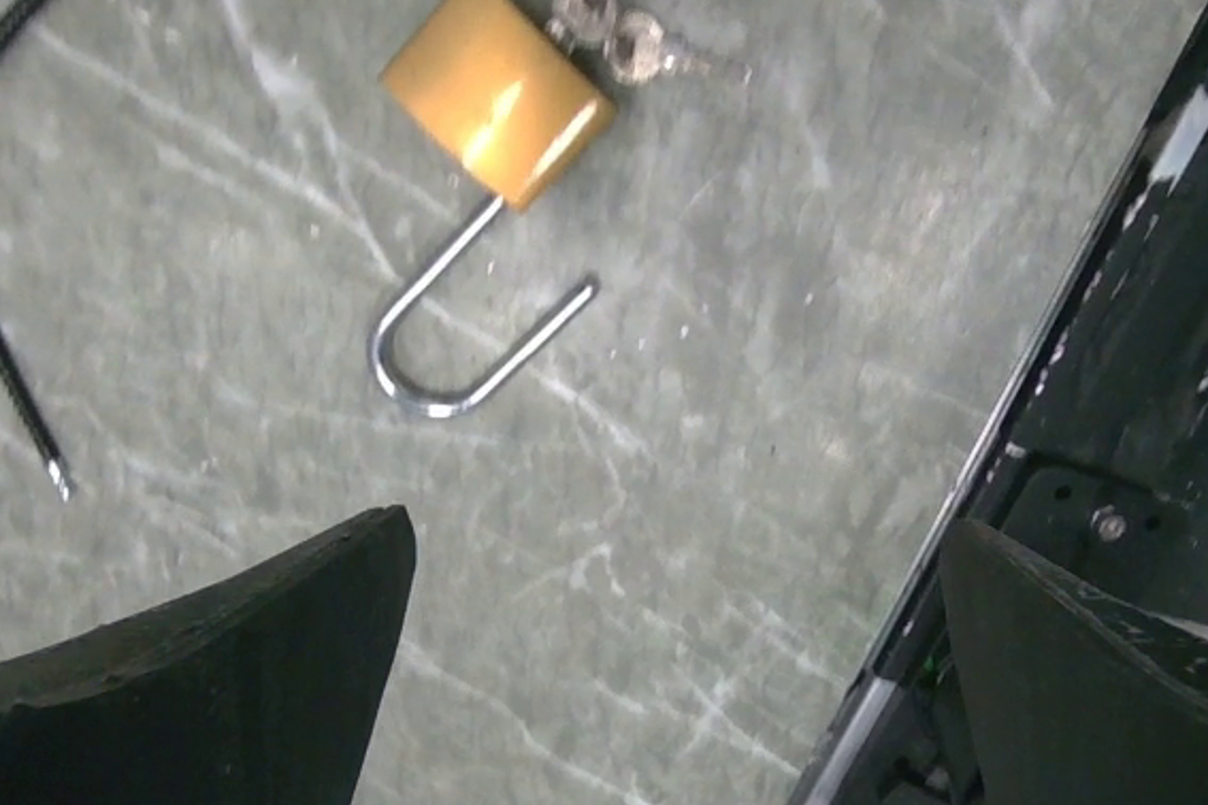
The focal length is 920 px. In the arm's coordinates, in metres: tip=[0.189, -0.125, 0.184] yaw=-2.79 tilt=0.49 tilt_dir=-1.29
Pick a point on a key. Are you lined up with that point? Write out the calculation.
Key: at (586, 5)
Going straight down, the gripper lands at: (680, 277)
Offset right in the picture ≈ -0.027 m
Offset up in the picture ≈ 0.083 m
Picture right, in the arm's axes = (cos(yaw), sin(yaw)) = (cos(-2.79), sin(-2.79)) = (-0.939, -0.344)
Picture up, in the arm's axes = (-sin(yaw), cos(yaw)) = (0.344, -0.939)
Move = offset right * picture right + offset up * picture up = -0.027 * (-0.939, -0.344) + 0.083 * (0.344, -0.939) = (0.054, -0.069) m
New position = tip + move = (0.189, -0.125) + (0.054, -0.069) = (0.243, -0.194) m
Distance to move = sqrt(0.054^2 + (-0.069)^2) = 0.088 m
Lined up (within 0.02 m)? 0.088 >= 0.02, so no
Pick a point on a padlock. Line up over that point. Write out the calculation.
Padlock: at (486, 81)
Going straight down, the gripper lands at: (680, 277)
Offset right in the picture ≈ -0.056 m
Offset up in the picture ≈ 0.063 m
Picture right, in the arm's axes = (cos(yaw), sin(yaw)) = (cos(-2.79), sin(-2.79)) = (-0.939, -0.344)
Picture up, in the arm's axes = (-sin(yaw), cos(yaw)) = (0.344, -0.939)
Move = offset right * picture right + offset up * picture up = -0.056 * (-0.939, -0.344) + 0.063 * (0.344, -0.939) = (0.074, -0.040) m
New position = tip + move = (0.189, -0.125) + (0.074, -0.040) = (0.263, -0.165) m
Distance to move = sqrt(0.074^2 + (-0.040)^2) = 0.084 m
Lined up before moving (within 0.02 m)? 0.084 >= 0.02, so no
